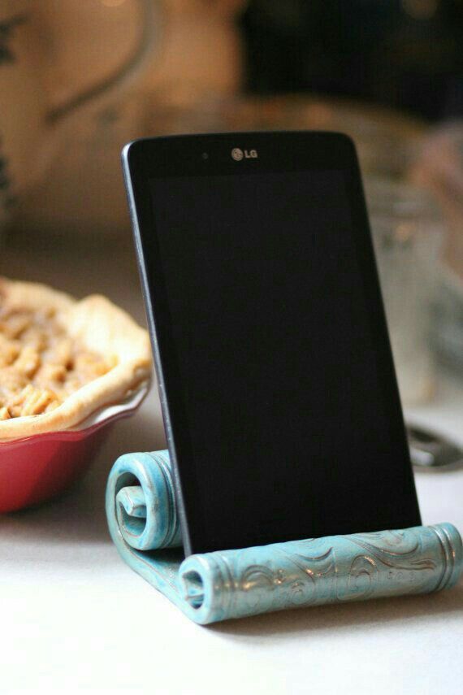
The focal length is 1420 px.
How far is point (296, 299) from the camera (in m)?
0.600
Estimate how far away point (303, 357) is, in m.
0.594
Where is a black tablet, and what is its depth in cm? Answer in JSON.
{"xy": [269, 336], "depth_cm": 58.9}
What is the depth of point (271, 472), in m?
0.574
